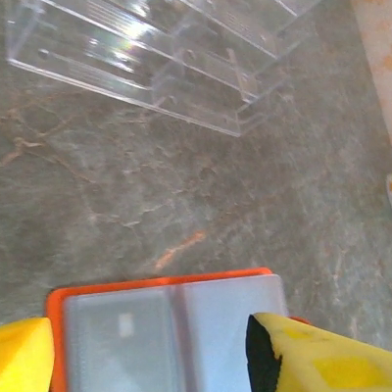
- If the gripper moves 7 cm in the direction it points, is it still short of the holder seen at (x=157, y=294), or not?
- Yes
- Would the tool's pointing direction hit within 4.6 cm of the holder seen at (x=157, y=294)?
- No
